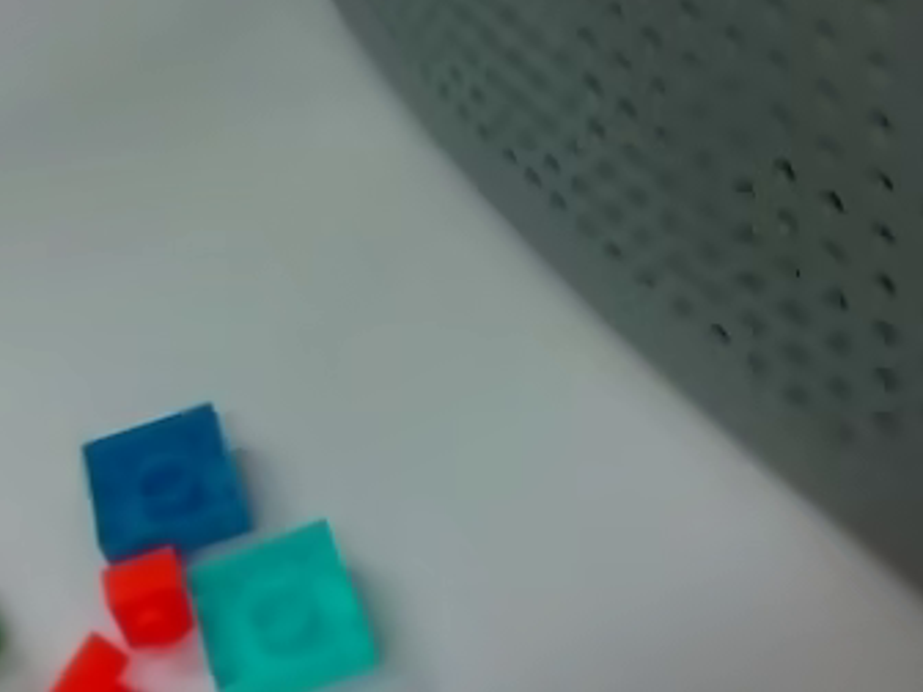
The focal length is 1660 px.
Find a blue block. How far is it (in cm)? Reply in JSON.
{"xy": [166, 487], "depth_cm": 35.7}
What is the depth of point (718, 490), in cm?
32.9
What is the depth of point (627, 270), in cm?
33.2
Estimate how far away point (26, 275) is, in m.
0.438
